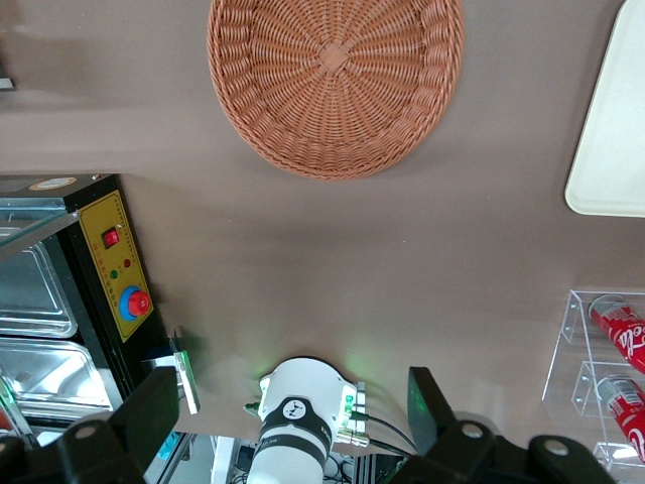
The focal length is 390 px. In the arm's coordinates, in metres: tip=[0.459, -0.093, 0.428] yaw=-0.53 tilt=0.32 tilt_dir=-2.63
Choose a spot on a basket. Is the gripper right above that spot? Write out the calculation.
Basket: pixel (335, 86)
Where the gripper would land: (362, 162)
Gap right in the picture ≈ -0.041 m
Gap up in the picture ≈ 0.091 m
Picture right, in the arm's axes = (cos(yaw), sin(yaw)) = (cos(-0.53), sin(-0.53)) = (0.863, -0.506)
Picture up, in the arm's axes = (-sin(yaw), cos(yaw)) = (0.506, 0.863)
Move = gap right * picture right + gap up * picture up = -0.041 * (0.863, -0.506) + 0.091 * (0.506, 0.863) = (0.011, 0.099) m
Goal = tip + move = (0.459, -0.093) + (0.011, 0.099) = (0.470, 0.006) m
Length of the move = sqrt(0.011^2 + 0.099^2) = 0.100 m
Lined up (within 0.02 m)? 0.100 >= 0.02, so no
